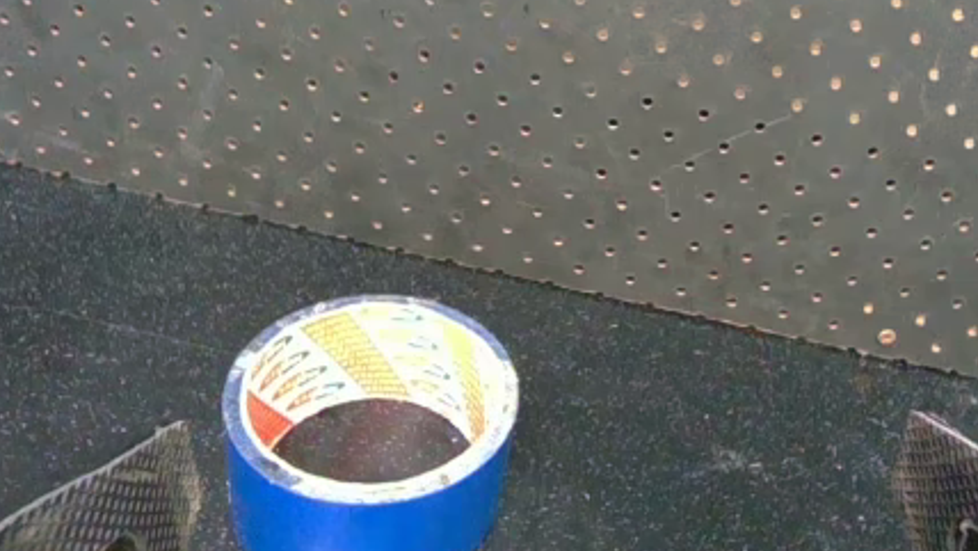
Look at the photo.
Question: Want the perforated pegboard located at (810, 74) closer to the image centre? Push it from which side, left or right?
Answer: right

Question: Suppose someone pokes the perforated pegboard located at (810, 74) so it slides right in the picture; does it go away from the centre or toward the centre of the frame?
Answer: away from the centre

